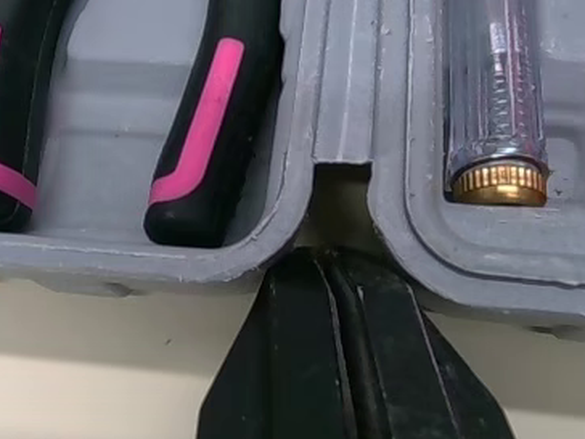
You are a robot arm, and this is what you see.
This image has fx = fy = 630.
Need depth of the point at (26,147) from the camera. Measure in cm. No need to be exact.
10 cm
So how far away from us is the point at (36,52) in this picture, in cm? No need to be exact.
11 cm
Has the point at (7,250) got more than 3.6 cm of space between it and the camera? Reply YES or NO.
YES
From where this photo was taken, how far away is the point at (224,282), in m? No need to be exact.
0.08 m
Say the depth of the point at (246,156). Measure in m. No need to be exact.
0.10 m
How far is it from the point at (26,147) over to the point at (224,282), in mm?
45 mm
